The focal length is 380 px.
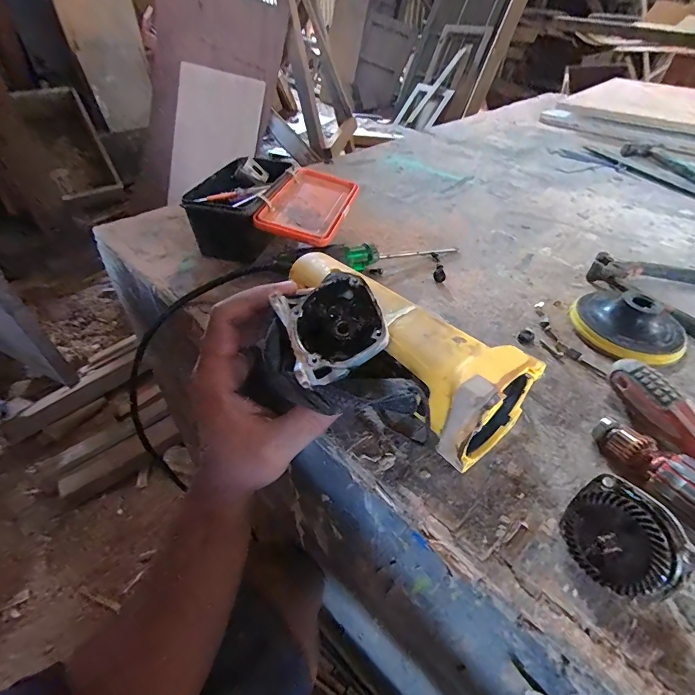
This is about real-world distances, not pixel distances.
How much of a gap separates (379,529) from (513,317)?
0.23 metres

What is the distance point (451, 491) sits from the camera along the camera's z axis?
9.04 inches

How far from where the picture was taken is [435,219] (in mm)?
508

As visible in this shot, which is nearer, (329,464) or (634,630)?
(634,630)

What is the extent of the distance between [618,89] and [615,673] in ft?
4.53

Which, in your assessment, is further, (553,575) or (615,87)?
(615,87)

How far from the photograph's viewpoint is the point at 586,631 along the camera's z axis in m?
0.18

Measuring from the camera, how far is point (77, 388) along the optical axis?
3.618 ft

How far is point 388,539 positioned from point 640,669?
5.49 inches

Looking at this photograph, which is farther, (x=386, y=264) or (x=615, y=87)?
(x=615, y=87)

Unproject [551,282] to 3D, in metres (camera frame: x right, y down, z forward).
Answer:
(0.220, -0.070, 0.407)

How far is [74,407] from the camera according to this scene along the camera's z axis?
1.11 m

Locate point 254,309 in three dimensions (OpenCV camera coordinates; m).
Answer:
(-0.059, -0.024, 0.240)

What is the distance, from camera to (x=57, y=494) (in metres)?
0.94

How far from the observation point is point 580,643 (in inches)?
7.05

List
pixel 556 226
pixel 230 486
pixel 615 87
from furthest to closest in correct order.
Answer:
pixel 615 87 → pixel 556 226 → pixel 230 486

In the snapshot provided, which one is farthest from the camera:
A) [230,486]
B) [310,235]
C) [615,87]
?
[615,87]

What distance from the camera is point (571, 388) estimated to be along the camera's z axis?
0.974ft

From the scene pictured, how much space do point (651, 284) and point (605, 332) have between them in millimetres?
130

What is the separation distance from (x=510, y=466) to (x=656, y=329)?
199mm

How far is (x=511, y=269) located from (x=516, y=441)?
232mm

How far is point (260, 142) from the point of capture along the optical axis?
1.57 meters

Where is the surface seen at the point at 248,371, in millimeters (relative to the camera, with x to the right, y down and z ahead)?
(-64, 16, 246)
